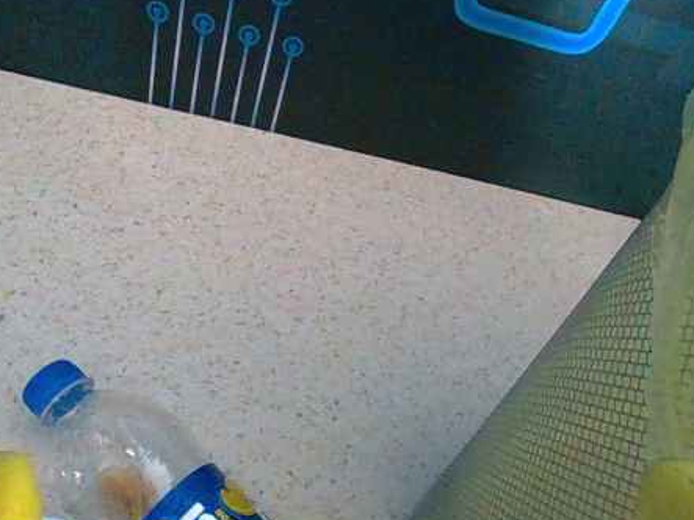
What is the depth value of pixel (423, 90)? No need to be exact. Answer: 53 centimeters
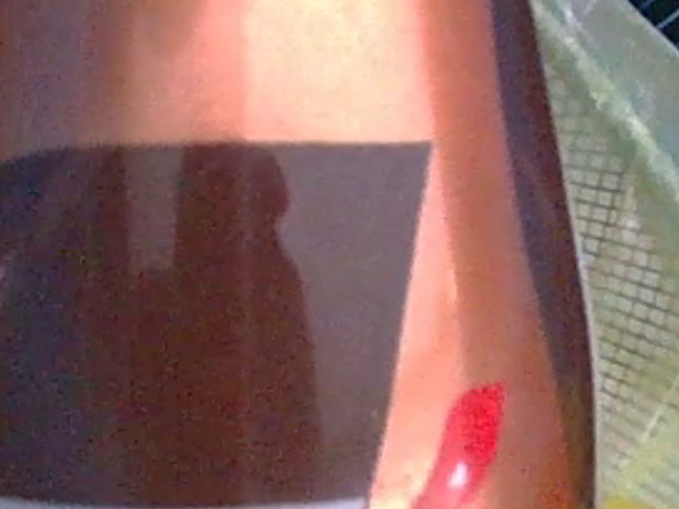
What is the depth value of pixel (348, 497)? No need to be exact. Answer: 5 centimeters
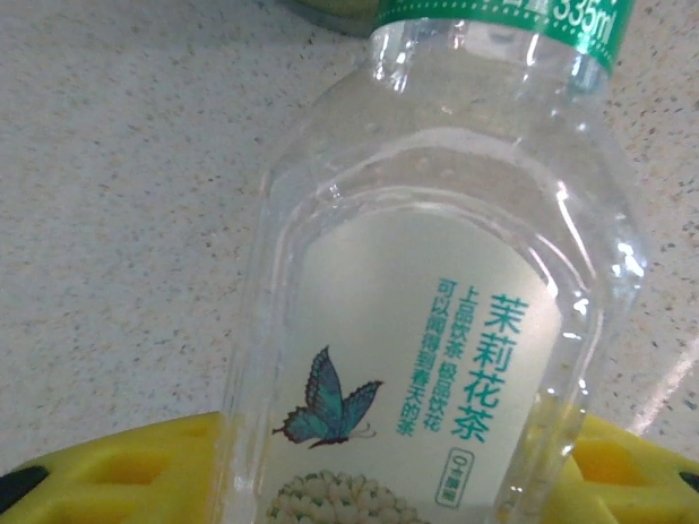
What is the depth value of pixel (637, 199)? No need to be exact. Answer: 19 centimeters
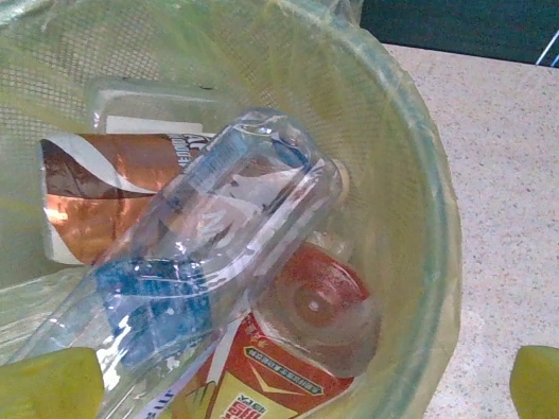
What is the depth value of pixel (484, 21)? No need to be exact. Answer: 48 centimeters
